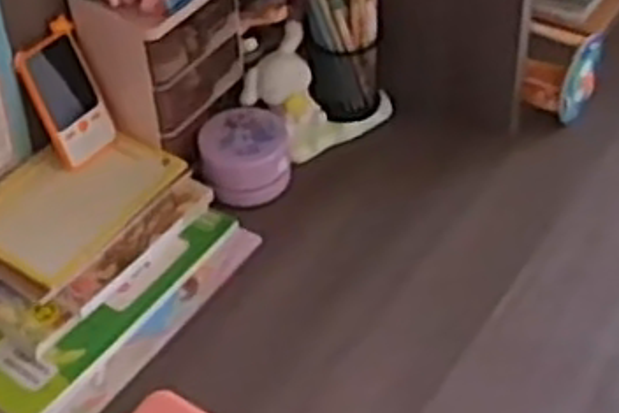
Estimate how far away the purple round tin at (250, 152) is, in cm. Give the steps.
Edges: (244, 107), (244, 209)
Actual size ~ 9.5 cm
Size in the image = 209 - 107 = 102 px
Focal length ~ 1050 px
Depth = focal length * actual size / size in the image = 1050 * 9.5 / 102 = 97.8 cm
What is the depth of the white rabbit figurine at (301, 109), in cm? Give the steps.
Edges: (284, 24), (391, 115)
Actual size ~ 13.5 cm
Size in the image = sqrt((391 - 284)**2 + (115 - 24)**2) = 140 px
Depth = focal length * actual size / size in the image = 1050 * 13.5 / 140 = 101.2 cm
